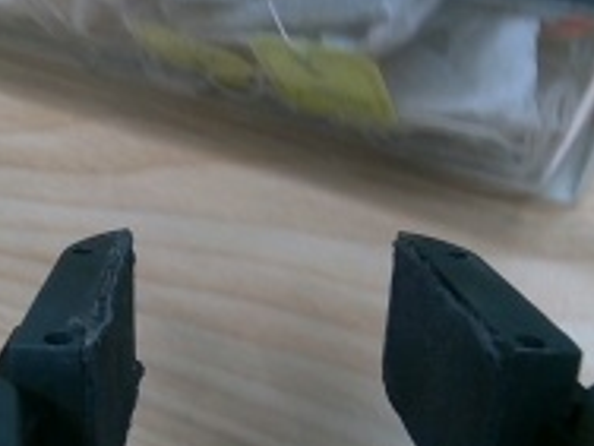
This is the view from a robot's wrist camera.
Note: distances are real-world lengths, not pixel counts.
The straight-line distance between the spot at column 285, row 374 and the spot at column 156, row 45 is 3.3 in.
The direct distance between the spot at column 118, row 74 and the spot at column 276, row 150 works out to 2.1 in.
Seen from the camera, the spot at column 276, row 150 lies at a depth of 7.3 in.
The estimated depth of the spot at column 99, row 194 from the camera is 6.9 in.
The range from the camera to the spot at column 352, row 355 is 5.7 in.
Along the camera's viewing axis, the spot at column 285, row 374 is 5.6 in out.
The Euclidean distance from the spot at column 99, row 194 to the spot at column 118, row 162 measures 0.5 in.
